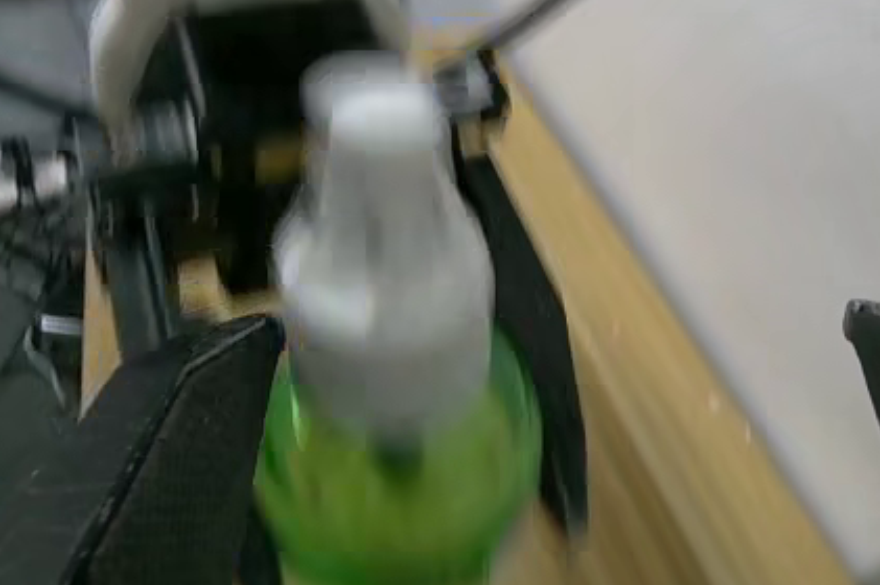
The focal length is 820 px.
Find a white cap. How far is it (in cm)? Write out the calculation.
Position in the image: (385, 281)
Edge pixels: (276, 269), (480, 236)
Size in pixels = √((480 - 276)² + (269 - 236)²) = 207 px
Actual size ≈ 2.7 cm
Depth = focal length · actual size / size in pixels = 820 · 2.7 / 207 = 10.7 cm
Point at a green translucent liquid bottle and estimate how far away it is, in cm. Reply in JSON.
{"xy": [381, 523], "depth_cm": 11.5}
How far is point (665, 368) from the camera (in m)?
0.394
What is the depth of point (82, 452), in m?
0.066
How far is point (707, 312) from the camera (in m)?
0.434
